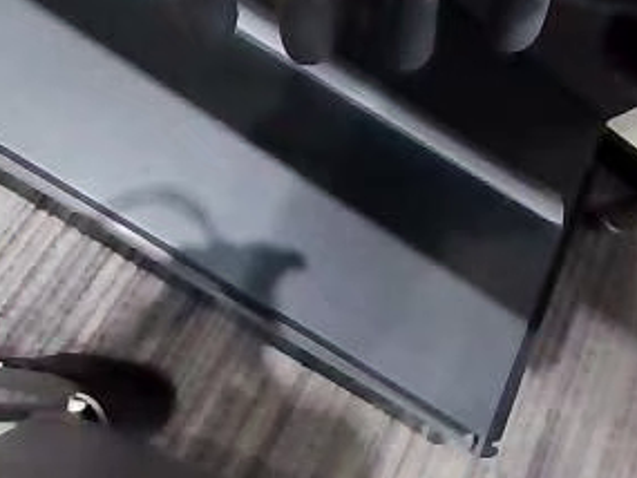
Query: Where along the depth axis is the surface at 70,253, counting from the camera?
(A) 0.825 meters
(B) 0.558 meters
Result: B
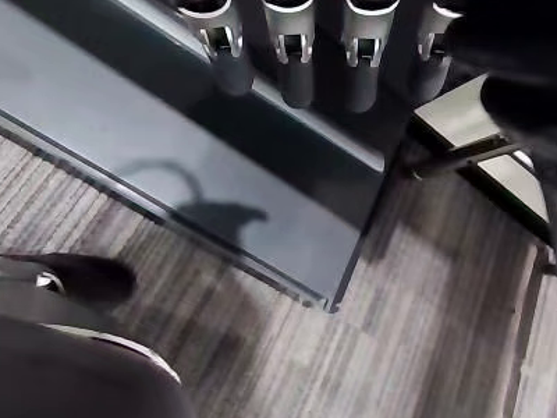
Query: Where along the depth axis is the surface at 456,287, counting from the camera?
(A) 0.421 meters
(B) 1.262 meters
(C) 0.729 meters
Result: C
